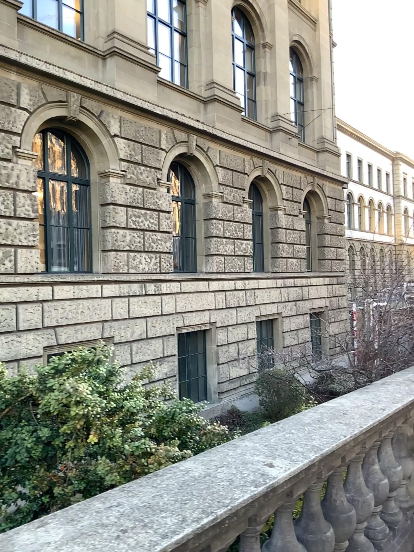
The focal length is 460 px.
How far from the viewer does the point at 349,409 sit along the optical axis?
2270mm

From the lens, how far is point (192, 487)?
136 cm

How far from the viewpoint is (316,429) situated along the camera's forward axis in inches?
77.1

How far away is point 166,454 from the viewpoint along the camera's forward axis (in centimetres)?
214

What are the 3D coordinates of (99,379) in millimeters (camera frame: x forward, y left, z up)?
(2553, 597, -612)

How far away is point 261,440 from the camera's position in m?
1.82

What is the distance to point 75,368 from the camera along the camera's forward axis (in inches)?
95.3

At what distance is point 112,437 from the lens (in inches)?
90.3

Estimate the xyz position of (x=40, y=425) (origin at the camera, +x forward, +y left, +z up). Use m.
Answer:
(2.40, 0.87, -0.81)

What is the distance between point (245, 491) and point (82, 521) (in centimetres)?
48

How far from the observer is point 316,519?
2062 millimetres

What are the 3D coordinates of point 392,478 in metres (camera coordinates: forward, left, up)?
(2.92, -1.19, -1.33)

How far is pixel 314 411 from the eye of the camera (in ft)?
7.36

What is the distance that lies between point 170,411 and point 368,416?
3.39 ft
